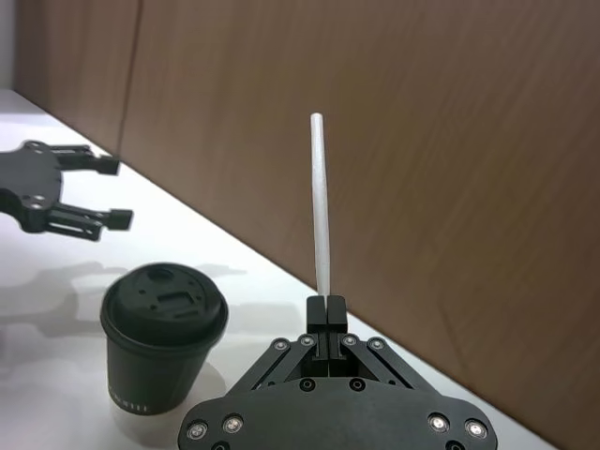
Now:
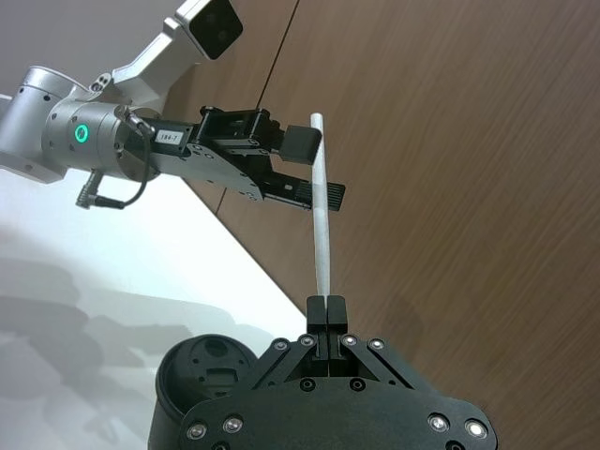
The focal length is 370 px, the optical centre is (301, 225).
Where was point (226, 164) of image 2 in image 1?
moved
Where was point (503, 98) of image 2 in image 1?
out of view
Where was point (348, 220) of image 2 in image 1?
[263, 131]
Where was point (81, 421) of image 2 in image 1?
[20, 395]
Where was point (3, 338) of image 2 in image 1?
out of view
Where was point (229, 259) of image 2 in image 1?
[142, 200]
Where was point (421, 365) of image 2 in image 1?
[359, 254]
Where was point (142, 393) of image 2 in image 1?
[85, 349]
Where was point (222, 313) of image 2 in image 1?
[151, 254]
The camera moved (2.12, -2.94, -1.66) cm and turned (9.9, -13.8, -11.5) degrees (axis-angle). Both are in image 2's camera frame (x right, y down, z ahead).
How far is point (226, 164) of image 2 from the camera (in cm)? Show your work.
Same point in image 1: it moved, so can't triangulate
Depth by eye ≈ 22.9 cm
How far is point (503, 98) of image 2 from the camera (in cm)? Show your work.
Same point in image 1: out of view, so can't triangulate
Depth by eye ≈ 39.5 cm
